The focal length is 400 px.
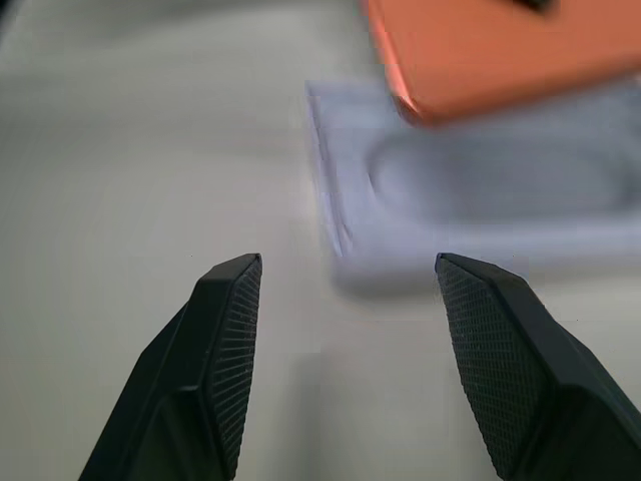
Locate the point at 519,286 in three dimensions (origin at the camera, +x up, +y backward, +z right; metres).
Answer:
(-0.008, -0.072, 0.038)

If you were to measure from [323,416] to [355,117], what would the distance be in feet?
0.458

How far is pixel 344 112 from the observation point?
0.645 feet

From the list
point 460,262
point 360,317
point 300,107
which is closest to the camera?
point 460,262

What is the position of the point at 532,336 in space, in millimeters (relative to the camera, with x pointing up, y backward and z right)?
(-15, -61, 34)

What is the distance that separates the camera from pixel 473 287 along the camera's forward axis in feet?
0.258

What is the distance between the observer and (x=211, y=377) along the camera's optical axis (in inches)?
2.37

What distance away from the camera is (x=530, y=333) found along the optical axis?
62 millimetres

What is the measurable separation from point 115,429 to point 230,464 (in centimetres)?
2.2

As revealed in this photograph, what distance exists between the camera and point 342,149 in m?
0.183

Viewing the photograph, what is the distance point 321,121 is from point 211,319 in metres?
0.146

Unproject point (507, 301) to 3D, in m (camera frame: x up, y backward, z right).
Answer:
(-0.011, -0.068, 0.033)

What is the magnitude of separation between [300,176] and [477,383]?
0.119 meters

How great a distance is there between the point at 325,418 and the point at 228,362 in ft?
0.183

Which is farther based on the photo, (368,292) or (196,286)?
(368,292)

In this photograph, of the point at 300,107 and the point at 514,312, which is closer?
the point at 514,312

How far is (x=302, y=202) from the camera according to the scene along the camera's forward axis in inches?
6.55

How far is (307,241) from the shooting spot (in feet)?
0.512

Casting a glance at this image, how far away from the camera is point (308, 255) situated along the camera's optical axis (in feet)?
0.499

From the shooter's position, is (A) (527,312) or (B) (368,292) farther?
(B) (368,292)

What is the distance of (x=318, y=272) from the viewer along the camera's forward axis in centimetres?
14.8

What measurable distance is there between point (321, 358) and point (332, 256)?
44 mm

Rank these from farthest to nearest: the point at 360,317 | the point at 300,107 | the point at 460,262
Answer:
the point at 300,107 → the point at 360,317 → the point at 460,262
